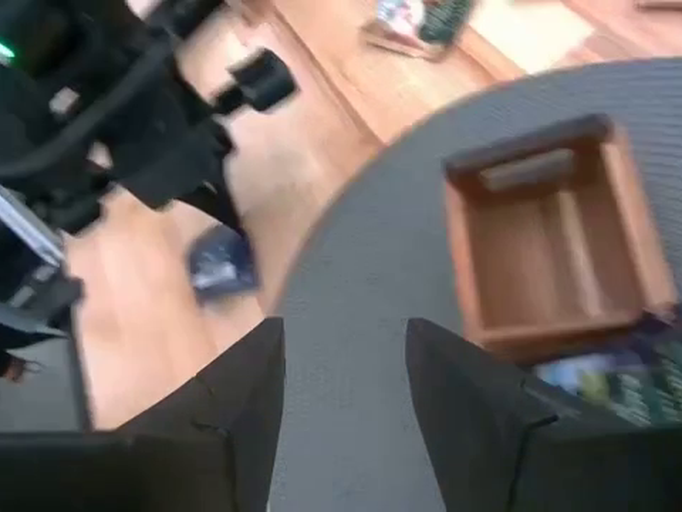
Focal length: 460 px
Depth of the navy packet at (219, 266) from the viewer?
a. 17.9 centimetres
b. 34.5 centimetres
b.
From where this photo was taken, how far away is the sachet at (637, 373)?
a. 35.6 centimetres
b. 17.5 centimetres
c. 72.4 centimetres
b.
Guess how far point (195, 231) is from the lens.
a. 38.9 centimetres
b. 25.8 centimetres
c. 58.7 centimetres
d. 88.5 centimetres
a.
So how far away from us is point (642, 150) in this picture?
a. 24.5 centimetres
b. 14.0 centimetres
a.
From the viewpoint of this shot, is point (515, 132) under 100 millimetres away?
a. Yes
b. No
b.
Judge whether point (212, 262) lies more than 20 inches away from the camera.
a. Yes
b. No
b.
